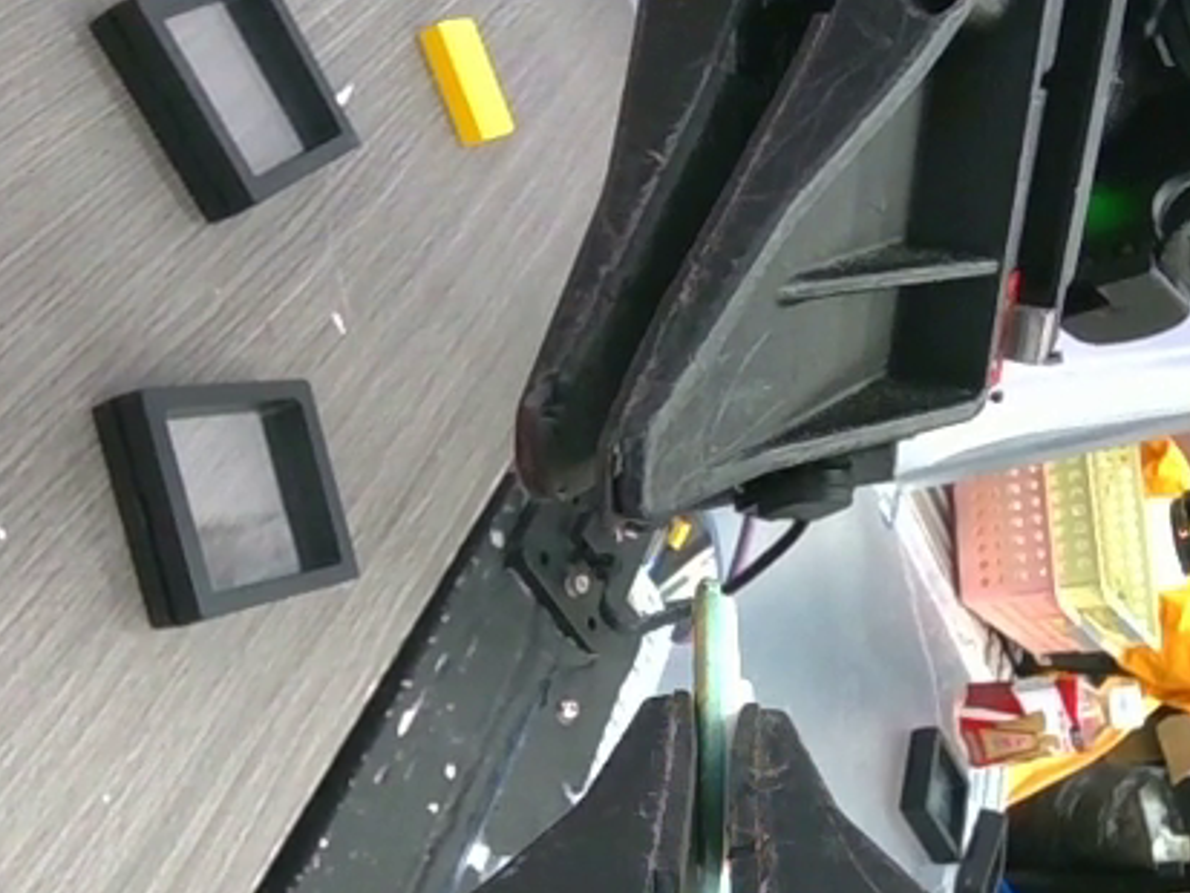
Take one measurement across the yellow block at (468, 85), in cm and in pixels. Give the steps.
Real size ≈ 5.1 cm
Edges: (443, 21), (489, 139)
Size in pixels = √((489 - 443)² + (139 - 21)²) = 127 px
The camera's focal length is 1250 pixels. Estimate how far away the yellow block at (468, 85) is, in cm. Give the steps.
Distance = focal length × real size / size in pixels = 1250 × 5.1 / 127 = 50.2 cm
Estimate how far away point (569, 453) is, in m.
0.156
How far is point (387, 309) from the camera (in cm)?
48.4
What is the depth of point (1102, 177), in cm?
29.8
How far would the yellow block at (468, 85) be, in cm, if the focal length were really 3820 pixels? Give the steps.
Distance = focal length × real size / size in pixels = 3820 × 5.1 / 127 = 153.4 cm
